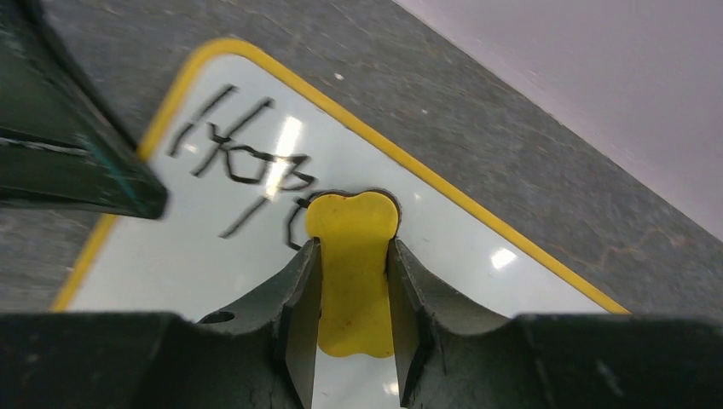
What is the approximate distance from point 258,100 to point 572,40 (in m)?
0.42

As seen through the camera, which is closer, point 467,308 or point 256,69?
point 467,308

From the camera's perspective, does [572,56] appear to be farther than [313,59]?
Yes

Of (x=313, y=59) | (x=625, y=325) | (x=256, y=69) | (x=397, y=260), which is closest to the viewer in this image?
(x=625, y=325)

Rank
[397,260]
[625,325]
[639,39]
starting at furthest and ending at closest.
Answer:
[639,39], [397,260], [625,325]

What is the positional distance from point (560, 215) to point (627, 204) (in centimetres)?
13.3

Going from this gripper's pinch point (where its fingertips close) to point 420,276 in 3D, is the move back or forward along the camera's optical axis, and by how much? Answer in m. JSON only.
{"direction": "back", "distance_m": 0.048}

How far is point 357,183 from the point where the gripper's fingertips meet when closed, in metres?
0.03

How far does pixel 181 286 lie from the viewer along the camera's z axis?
16.7 cm

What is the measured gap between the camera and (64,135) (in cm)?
13.1

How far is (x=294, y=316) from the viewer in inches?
3.09

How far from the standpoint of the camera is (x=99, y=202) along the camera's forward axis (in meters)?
0.14

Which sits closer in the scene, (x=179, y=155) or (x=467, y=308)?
(x=467, y=308)

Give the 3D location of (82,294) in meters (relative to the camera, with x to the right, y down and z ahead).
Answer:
(-0.129, 0.041, 0.170)

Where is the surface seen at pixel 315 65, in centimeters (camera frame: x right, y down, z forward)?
(-4.3, -13.7, 35.7)

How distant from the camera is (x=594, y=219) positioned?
441mm

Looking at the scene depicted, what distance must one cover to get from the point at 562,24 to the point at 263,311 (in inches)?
18.75

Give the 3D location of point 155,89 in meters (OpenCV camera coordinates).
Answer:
(-0.160, -0.091, 0.288)

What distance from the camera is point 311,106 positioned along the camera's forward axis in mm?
151

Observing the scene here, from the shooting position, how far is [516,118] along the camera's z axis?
44.8 centimetres

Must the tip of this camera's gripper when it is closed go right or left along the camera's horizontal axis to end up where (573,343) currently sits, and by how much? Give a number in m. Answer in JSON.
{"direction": "right", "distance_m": 0.021}

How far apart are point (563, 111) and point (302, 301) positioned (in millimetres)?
514

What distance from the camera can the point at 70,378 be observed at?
0.03m

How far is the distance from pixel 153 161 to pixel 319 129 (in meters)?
0.07

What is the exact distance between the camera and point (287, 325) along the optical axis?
7.0 cm

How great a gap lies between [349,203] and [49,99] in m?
0.11

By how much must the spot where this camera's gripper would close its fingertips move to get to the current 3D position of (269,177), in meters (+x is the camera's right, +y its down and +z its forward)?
(-0.037, -0.029, 0.007)
